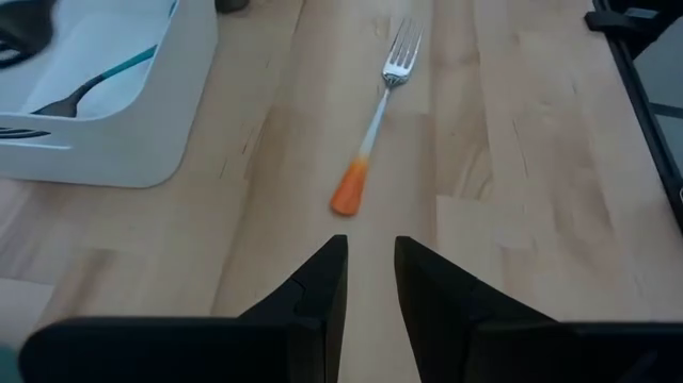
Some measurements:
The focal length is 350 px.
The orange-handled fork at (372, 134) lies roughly 18.3 centimetres from the fingertips.
